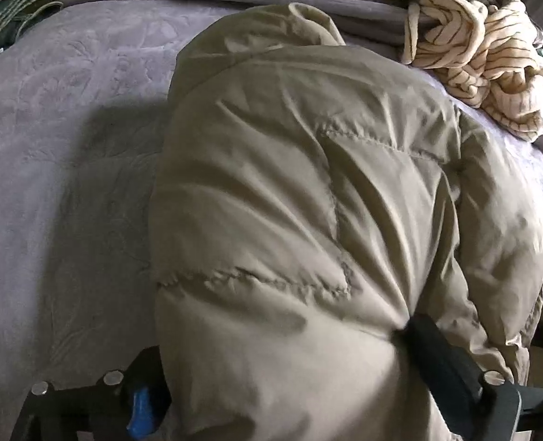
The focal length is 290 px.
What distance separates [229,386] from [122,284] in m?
0.117

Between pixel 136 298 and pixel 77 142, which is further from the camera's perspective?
pixel 77 142

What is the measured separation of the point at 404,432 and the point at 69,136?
0.885 ft

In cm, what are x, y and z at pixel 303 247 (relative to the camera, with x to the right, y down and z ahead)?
(0.9, 0.7, 8.1)

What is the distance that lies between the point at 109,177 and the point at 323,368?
17.9 centimetres

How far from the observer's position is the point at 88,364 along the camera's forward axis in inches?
4.92

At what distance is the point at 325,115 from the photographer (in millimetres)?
94

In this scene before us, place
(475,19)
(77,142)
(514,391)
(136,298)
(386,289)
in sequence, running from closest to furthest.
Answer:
(514,391), (386,289), (136,298), (77,142), (475,19)

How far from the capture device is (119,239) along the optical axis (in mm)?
162

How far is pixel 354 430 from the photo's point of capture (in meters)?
0.070

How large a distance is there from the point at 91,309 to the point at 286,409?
13.2 cm

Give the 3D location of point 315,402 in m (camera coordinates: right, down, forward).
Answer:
(0.011, 0.049, 0.066)

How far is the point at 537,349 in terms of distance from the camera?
0.361 ft

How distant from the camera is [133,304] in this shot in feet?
0.485

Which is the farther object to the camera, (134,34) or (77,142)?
(134,34)

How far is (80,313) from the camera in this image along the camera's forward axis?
13.6 centimetres

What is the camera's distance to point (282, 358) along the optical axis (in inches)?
2.70

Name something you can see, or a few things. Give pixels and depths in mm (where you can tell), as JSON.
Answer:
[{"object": "puffy beige jacket", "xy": [299, 180], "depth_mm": 87}, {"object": "cream striped garment", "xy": [487, 57], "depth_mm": 328}, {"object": "lilac bedspread", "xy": [17, 198]}]
